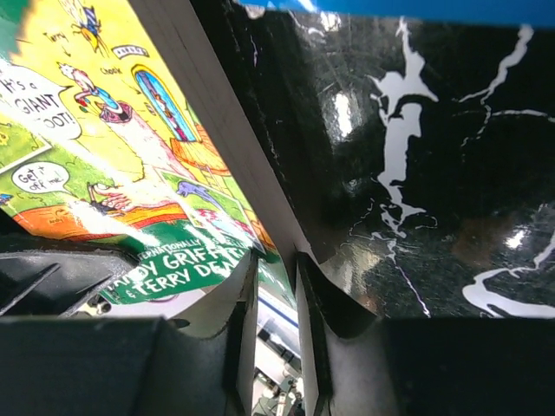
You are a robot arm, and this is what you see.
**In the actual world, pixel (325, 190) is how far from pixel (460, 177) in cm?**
About 4.7 cm.

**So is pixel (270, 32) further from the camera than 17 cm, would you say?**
No.

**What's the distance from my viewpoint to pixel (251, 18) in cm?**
About 7.4 cm.

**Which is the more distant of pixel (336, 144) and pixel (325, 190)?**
Pixel (325, 190).

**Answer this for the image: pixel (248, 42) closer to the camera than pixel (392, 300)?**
Yes.

